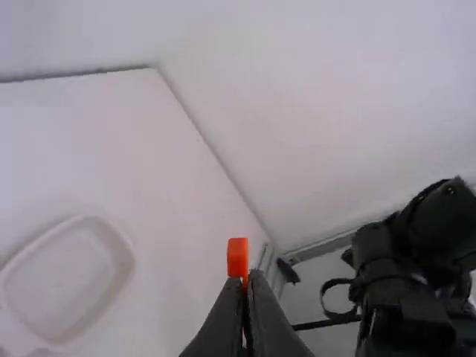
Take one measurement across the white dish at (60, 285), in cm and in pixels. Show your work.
True size: about 14.8 cm
Edges: (22, 250), (95, 323)
Apparent size = sqrt((95 - 22)^2 + (323 - 250)^2) = 103 px
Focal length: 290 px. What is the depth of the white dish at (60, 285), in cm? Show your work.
Distance from the camera = focal length * true size / apparent size = 290 * 14.8 / 103 = 41.7 cm
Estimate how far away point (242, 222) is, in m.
0.950
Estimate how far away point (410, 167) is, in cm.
83.3
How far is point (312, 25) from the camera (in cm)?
76.4
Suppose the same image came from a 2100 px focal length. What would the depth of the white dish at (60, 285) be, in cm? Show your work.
Distance from the camera = focal length * true size / apparent size = 2100 * 14.8 / 103 = 301.7 cm
